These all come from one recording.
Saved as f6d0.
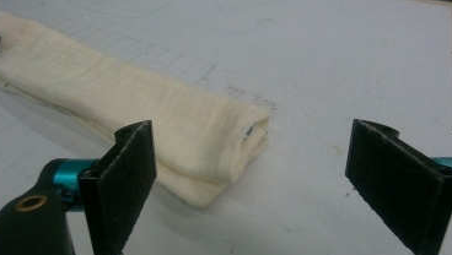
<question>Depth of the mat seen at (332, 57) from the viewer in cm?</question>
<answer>26.1</answer>
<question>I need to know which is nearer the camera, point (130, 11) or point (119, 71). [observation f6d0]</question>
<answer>point (119, 71)</answer>
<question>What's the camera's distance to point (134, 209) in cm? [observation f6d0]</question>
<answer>8.3</answer>
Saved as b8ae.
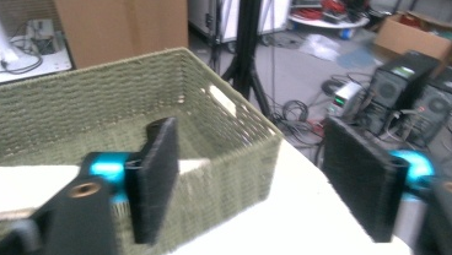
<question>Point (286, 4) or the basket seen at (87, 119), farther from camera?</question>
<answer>point (286, 4)</answer>
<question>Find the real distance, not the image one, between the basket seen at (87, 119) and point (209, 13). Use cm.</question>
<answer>183.6</answer>
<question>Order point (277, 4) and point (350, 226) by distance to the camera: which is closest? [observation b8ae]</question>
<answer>point (350, 226)</answer>
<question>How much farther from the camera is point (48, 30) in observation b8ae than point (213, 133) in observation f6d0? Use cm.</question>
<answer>163.1</answer>
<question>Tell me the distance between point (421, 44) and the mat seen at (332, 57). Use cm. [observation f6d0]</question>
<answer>10.3</answer>
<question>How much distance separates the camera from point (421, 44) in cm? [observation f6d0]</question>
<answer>27.7</answer>
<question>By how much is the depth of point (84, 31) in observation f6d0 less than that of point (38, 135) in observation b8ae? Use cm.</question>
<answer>10.0</answer>
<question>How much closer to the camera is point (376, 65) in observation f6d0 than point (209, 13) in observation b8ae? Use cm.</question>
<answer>180.2</answer>
